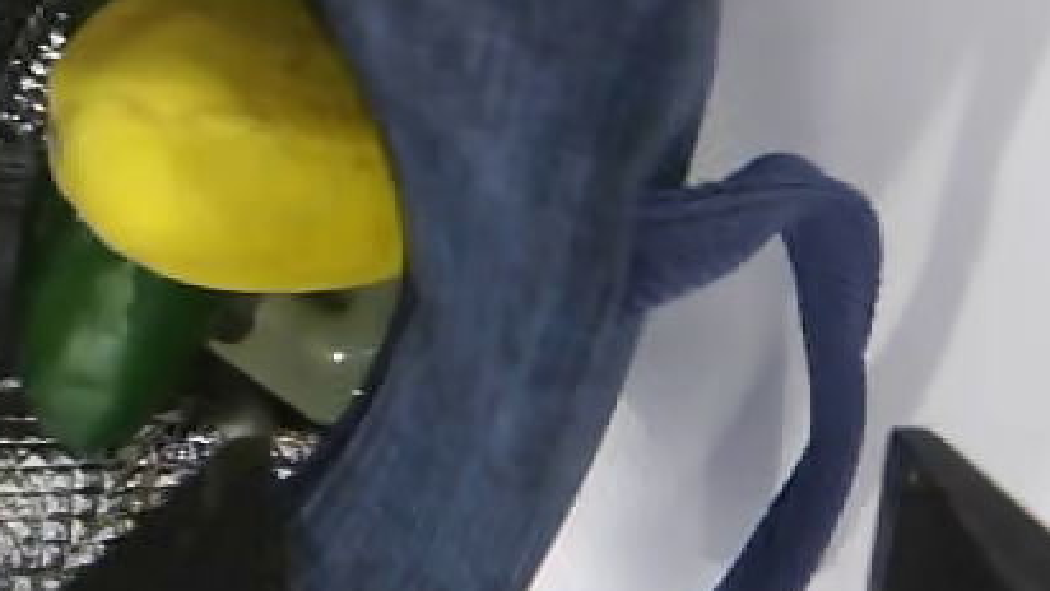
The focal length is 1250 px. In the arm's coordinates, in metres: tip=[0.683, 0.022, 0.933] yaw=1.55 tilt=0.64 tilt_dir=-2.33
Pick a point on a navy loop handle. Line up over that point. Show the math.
Navy loop handle: pixel (704, 233)
Spot straight below the gripper: (914, 373)
Gap right in the picture ≈ 0.002 m
Gap up in the picture ≈ 0.028 m
Picture right, in the arm's axes = (cos(yaw), sin(yaw)) = (cos(1.55), sin(1.55)) = (0.021, 1.000)
Picture up, in the arm's axes = (-sin(yaw), cos(yaw)) = (-1.000, 0.021)
Move = gap right * picture right + gap up * picture up = 0.002 * (0.021, 1.000) + 0.028 * (-1.000, 0.021) = (-0.028, 0.003) m
Target = tip + move = (0.683, 0.022) + (-0.028, 0.003) = (0.655, 0.025) m
Distance to move = sqrt((-0.028)^2 + 0.003^2) = 0.028 m
Lined up to begin with (within 0.02 m)? 0.028 >= 0.02, so no
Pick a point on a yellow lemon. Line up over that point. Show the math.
Yellow lemon: pixel (215, 149)
Spot straight below the gripper: (914, 373)
Gap right in the picture ≈ -0.064 m
Gap up in the picture ≈ 0.040 m
Picture right, in the arm's axes = (cos(yaw), sin(yaw)) = (cos(1.55), sin(1.55)) = (0.021, 1.000)
Picture up, in the arm's axes = (-sin(yaw), cos(yaw)) = (-1.000, 0.021)
Move = gap right * picture right + gap up * picture up = -0.064 * (0.021, 1.000) + 0.040 * (-1.000, 0.021) = (-0.041, -0.063) m
Target = tip + move = (0.683, 0.022) + (-0.041, -0.063) = (0.642, -0.041) m
Distance to move = sqrt((-0.041)^2 + (-0.063)^2) = 0.075 m
Lined up to begin with (within 0.02 m)? 0.075 >= 0.02, so no
